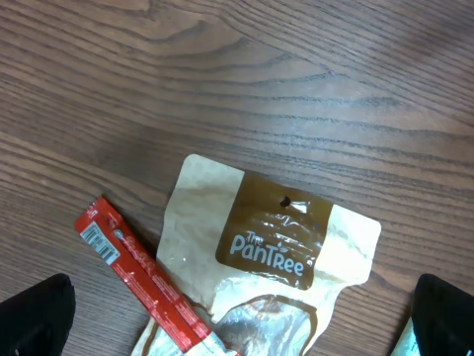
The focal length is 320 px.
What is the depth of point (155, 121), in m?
0.23
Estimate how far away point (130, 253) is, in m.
0.23
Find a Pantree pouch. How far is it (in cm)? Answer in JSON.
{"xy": [264, 248], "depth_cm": 22.0}
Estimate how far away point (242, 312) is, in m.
0.23
